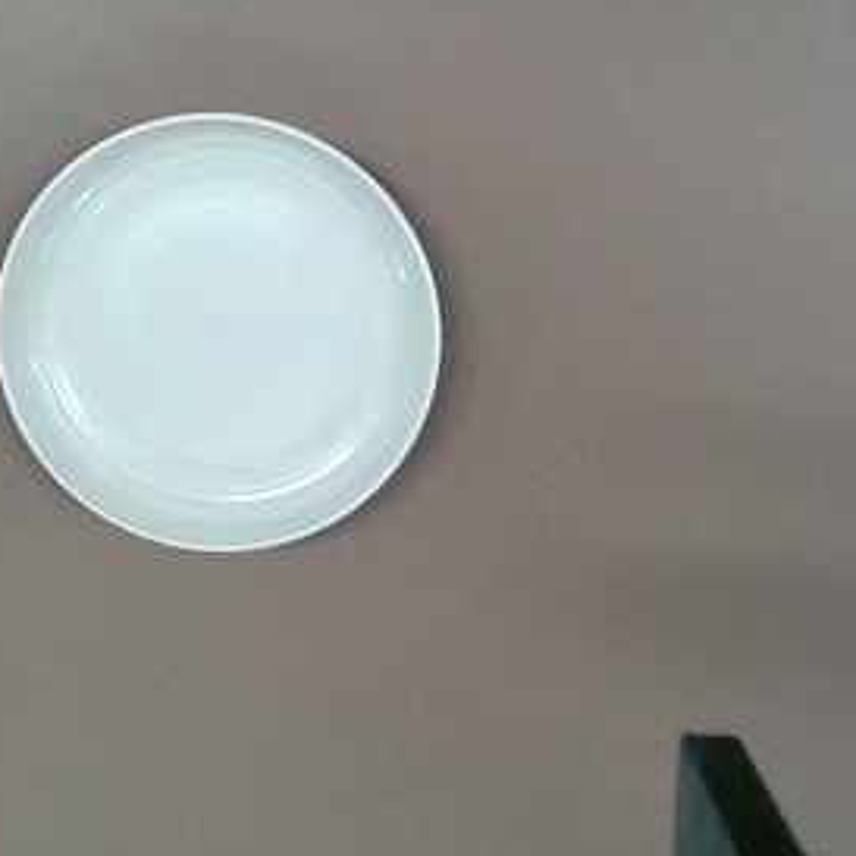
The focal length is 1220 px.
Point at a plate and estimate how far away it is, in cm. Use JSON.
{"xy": [221, 299], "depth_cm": 55.3}
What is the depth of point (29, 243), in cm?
53.6
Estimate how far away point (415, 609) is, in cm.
58.3
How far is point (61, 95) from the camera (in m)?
0.545
